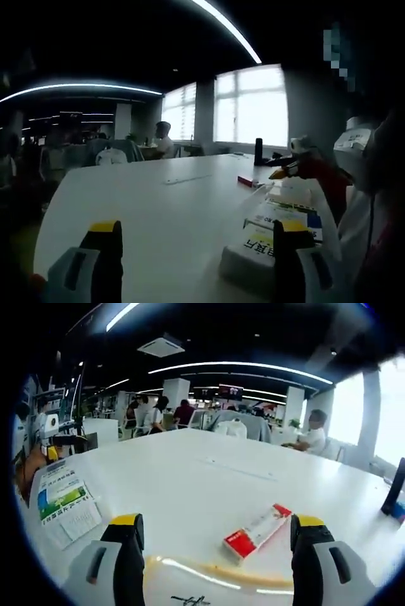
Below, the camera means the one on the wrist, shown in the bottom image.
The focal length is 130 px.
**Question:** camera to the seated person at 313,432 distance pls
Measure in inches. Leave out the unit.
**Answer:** 55.5

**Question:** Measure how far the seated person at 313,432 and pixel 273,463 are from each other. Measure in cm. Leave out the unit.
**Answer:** 140.3

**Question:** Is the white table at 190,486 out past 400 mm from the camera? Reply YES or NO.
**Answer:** NO

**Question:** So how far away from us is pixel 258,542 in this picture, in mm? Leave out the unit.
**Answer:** 158

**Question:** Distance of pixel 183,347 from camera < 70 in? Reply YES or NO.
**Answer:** NO

